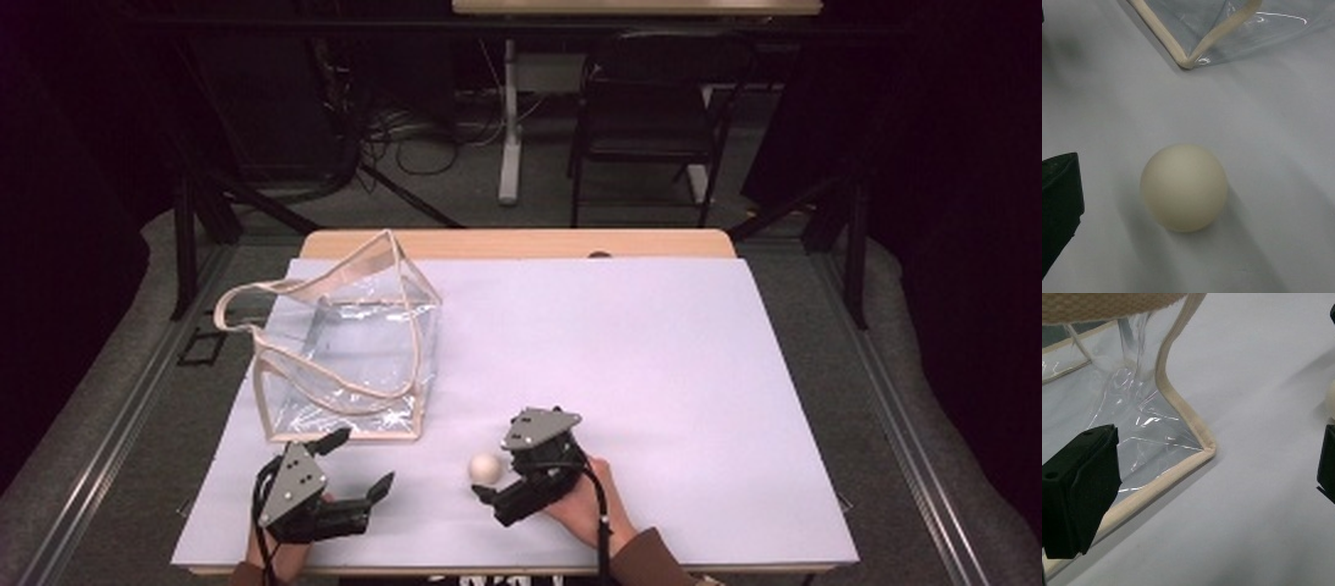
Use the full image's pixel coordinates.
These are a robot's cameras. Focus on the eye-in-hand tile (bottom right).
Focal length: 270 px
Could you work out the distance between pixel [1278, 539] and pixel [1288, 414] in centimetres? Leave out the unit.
11
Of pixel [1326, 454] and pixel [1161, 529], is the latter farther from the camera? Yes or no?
Yes
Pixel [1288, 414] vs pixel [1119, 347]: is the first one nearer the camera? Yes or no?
Yes
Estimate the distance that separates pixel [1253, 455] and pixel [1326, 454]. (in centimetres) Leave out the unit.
10
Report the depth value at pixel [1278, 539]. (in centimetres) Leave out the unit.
14
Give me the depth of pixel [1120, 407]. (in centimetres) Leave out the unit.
26
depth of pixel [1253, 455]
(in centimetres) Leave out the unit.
19
